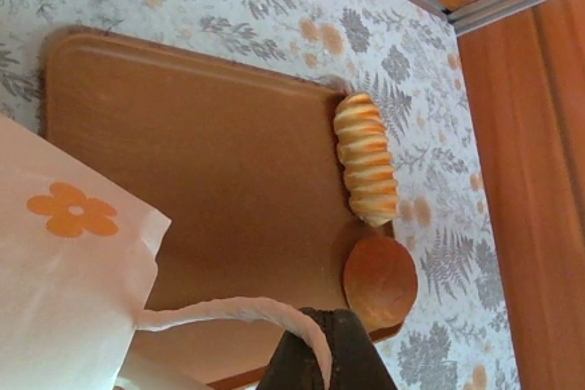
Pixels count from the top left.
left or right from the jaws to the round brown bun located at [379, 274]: right
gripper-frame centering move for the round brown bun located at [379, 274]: right by 6.0 centimeters / down by 26.1 centimeters
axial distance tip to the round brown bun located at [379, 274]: 33.5 centimeters
